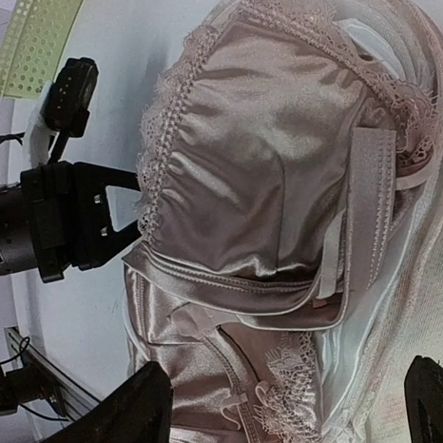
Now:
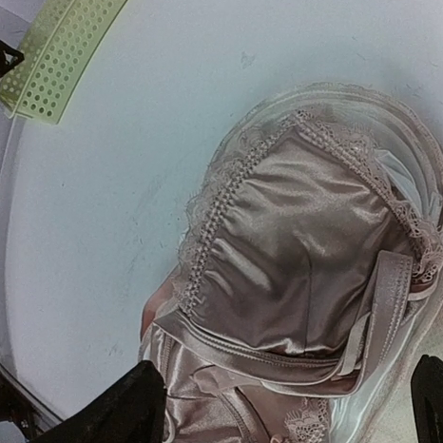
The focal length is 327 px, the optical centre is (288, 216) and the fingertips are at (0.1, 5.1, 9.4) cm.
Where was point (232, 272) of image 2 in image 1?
[192, 187]
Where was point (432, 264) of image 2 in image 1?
[423, 136]
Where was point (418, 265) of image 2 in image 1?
[404, 138]
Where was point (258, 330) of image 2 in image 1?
[221, 251]
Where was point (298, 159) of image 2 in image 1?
[250, 46]
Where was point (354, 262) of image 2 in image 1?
[330, 155]
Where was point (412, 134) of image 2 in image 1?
[383, 0]
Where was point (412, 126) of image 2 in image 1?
out of view
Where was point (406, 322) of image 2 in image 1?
[400, 221]
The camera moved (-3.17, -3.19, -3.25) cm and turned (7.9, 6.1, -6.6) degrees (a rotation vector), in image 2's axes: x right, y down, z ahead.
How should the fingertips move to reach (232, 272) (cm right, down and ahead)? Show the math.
In image 1: (192, 187)
Lens distortion: small
Without the rotation = (192, 187) rotated by (-7.9, -6.1, 6.6) degrees = (155, 219)
Parallax in x = 155 − 232 = -77 px
Pixels from centre = 155 − 288 = -133 px
Depth = (focal length × move right − pixels from centre × move ahead) / parallax = (327 × (-3.17) − (-133) × (-3.25)) / (-77) = (-1036.59 − 432.25) / (-77) = -1468.84 / (-77) = 19.1 cm
Right of the camera = (x − centre x) × depth / focal length = (232 − 288) × 19.1 / 327 = -3.3 cm
Down from the camera = (y − centre y) × depth / focal length = (272 − 216) × 19.1 / 327 = 3.3 cm
From the fingertips = (right, down, depth) − fingertips = (-3.3, 3.3, 19.1) − (0.1, 5.1, 9.4) = (-3.4, -1.8, 9.7) cm
Would closing now pinch that exact spot? no
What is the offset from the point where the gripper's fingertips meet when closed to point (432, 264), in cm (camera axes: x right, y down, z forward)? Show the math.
In image 1: (423, 136)
Lens distortion: too large to triangulate
Depth ≈ 15.0 cm
Right of the camera ≈ 7.1 cm
Down from the camera ≈ 2.4 cm
From the fingertips = (right, down, depth) − fingertips = (7.1, 2.4, 15.0) − (0.1, 5.1, 9.4) = (7.0, -2.7, 5.6) cm
Would closing now pinch that exact spot? no
